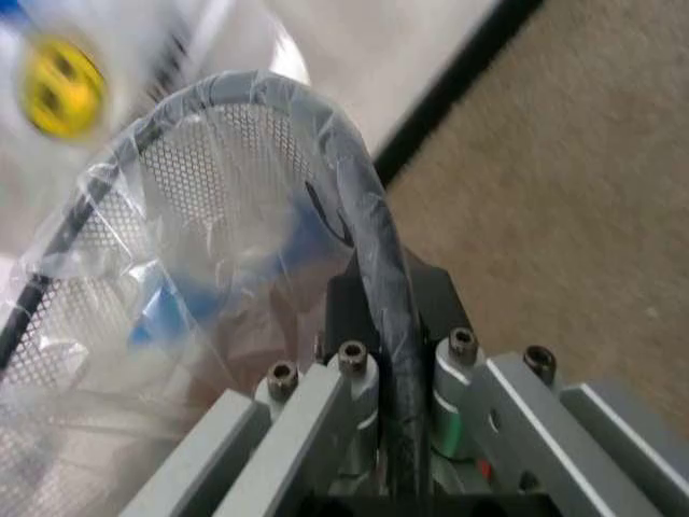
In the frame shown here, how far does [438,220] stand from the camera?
0.473 metres

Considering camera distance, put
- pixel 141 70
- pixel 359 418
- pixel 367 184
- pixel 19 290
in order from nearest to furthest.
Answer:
1. pixel 359 418
2. pixel 367 184
3. pixel 19 290
4. pixel 141 70

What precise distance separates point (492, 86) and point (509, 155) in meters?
0.094

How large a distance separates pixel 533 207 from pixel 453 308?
0.346 m

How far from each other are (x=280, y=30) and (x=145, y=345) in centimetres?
23.4

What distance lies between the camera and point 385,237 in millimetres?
103

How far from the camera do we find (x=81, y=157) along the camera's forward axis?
1.112ft

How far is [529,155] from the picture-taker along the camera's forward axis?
0.414 metres

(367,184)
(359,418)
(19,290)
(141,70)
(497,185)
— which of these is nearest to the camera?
(359,418)

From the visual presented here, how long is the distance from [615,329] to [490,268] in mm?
125

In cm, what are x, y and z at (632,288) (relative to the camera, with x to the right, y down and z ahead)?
(26.0, 1.8, 31.0)

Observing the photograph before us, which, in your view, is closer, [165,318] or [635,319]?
[165,318]

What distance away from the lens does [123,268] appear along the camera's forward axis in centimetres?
18.1

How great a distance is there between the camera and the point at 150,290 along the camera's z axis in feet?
0.603

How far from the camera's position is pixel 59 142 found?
1.098 ft

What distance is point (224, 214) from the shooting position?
175 millimetres

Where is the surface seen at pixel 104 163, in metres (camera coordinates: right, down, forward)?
(-0.110, -0.034, 0.162)

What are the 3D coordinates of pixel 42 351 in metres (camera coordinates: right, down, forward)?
(-0.150, 0.034, 0.174)

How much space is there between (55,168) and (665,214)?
583mm

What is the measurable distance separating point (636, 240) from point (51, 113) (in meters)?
0.539

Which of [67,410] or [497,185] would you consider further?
[497,185]

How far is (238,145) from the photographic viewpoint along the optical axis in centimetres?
15.3

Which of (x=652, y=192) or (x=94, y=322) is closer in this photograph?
(x=94, y=322)
